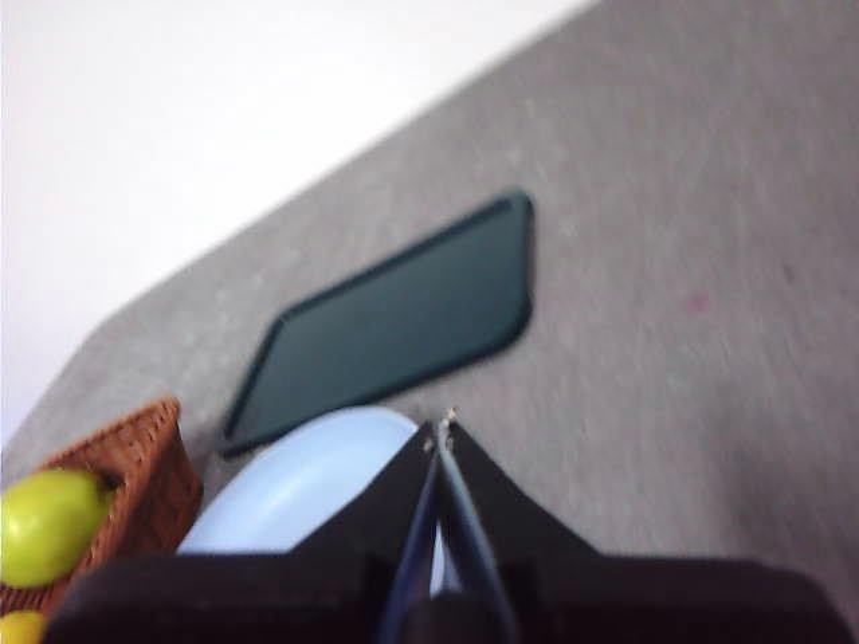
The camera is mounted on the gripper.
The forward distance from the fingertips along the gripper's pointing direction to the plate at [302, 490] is 193 mm.
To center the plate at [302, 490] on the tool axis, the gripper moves 82 mm to the left and 151 mm down.
